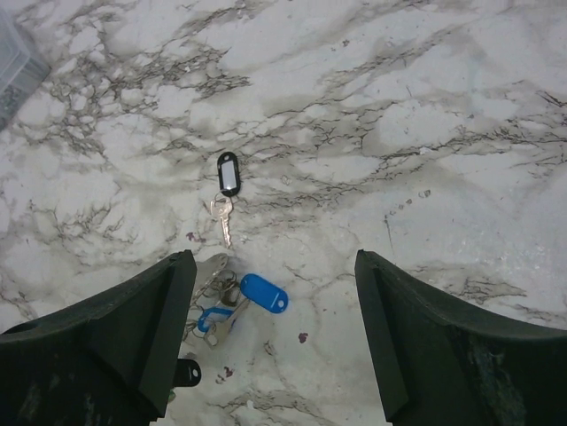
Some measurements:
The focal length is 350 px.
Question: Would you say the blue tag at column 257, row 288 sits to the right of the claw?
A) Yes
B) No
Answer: B) No

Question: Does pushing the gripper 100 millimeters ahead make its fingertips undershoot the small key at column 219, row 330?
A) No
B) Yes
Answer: A) No

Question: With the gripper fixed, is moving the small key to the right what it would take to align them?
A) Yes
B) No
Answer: A) Yes

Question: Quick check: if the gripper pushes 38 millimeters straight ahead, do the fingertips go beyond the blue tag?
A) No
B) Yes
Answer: A) No

